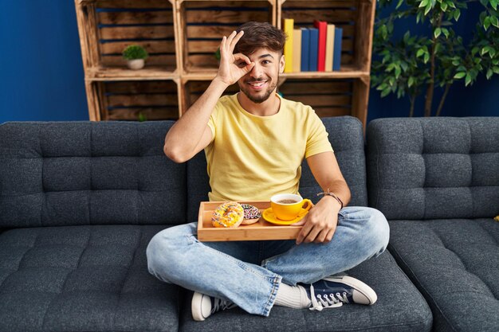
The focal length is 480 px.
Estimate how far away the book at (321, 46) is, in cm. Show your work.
Opposite edges: (321, 20), (321, 71)
Actual span ~ 30.7 cm
Span in pixels = 71 - 20 = 51 px
Distance from the camera = focal length * actual span / span in pixels = 480 * 30.7 / 51 = 288.9 cm
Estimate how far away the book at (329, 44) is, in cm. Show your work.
Opposite edges: (331, 24), (328, 71)
Actual span ~ 29.0 cm
Span in pixels = sqrt((331 - 328)**2 + (71 - 24)**2) = 47 px
Distance from the camera = focal length * actual span / span in pixels = 480 * 29.0 / 47 = 296.2 cm
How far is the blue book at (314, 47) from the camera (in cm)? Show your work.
Opposite edges: (313, 28), (313, 71)
Actual span ~ 26.1 cm
Span in pixels = 71 - 28 = 43 px
Distance from the camera = focal length * actual span / span in pixels = 480 * 26.1 / 43 = 291.3 cm
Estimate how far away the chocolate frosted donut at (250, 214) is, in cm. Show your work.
Opposite edges: (248, 203), (248, 225)
Actual span ~ 6.5 cm
Span in pixels = 225 - 203 = 22 px
Distance from the camera = focal length * actual span / span in pixels = 480 * 6.5 / 22 = 141.8 cm
